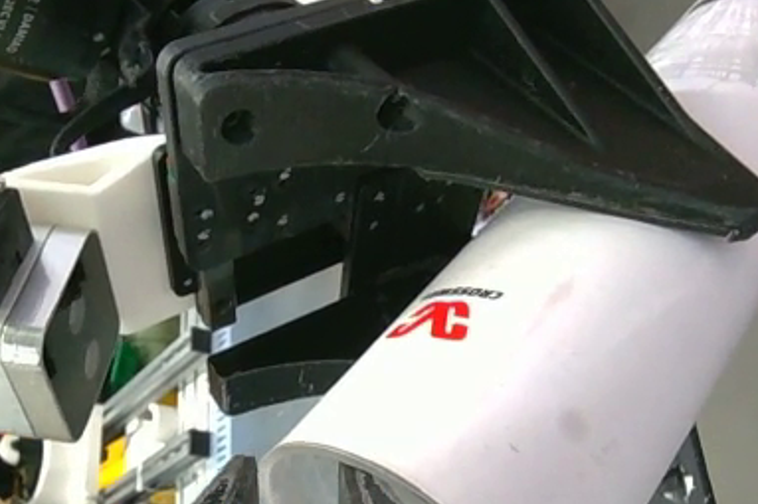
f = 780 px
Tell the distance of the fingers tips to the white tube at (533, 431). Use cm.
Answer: 4.4
